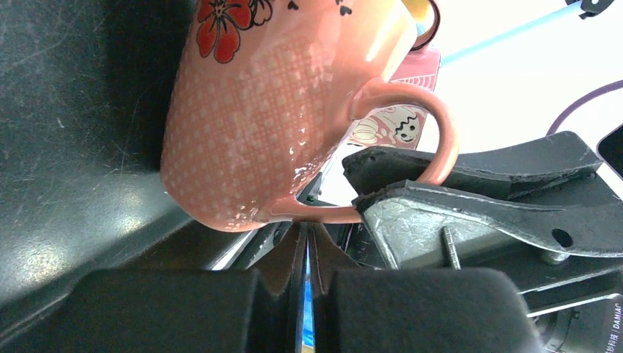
**Question:** Camera distance of point (59, 257)? Round it.
**Answer:** 0.10 metres.

**Question:** Tell me: point (544, 215) or point (53, 21), which is nearer the camera?
**Answer:** Point (53, 21).

**Question:** What distance is point (590, 296) from the camera at? Round it.
**Answer:** 0.13 metres.

**Question:** Camera-to-point (6, 170) range? Round it.
**Answer:** 0.08 metres.

